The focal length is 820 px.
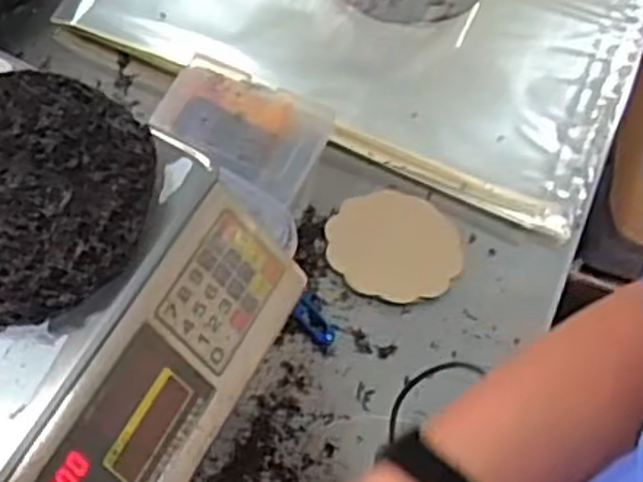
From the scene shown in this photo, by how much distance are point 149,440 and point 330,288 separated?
0.37m

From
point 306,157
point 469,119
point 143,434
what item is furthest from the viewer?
point 469,119

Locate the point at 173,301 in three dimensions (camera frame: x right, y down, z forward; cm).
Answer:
(-10.9, 4.4, 59.2)

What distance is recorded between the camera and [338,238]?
1.38 metres

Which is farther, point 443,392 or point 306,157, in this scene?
point 306,157

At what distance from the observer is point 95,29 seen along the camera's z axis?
1008mm

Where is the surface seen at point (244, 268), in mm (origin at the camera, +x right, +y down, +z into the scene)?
(-62, 21, 648)

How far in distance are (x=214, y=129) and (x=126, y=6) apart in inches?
9.33

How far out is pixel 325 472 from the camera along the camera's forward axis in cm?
80.4

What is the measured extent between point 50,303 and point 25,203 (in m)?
0.08

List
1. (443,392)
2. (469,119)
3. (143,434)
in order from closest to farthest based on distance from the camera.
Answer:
(143,434)
(443,392)
(469,119)

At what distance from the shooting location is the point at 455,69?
1101 millimetres

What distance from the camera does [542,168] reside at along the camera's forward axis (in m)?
1.01

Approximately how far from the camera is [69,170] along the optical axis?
21.97 inches

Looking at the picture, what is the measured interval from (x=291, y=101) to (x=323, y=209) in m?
0.13

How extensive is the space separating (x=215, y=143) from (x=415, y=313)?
275 mm

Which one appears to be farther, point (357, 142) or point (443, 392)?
point (357, 142)

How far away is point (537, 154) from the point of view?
3.359 feet

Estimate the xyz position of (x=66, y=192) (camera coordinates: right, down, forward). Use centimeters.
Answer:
(-17.6, -3.4, 54.8)

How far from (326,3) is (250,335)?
60.8 centimetres

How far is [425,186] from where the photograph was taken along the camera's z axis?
0.99 m

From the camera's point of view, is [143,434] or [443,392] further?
[443,392]

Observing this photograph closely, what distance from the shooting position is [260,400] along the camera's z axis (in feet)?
2.71
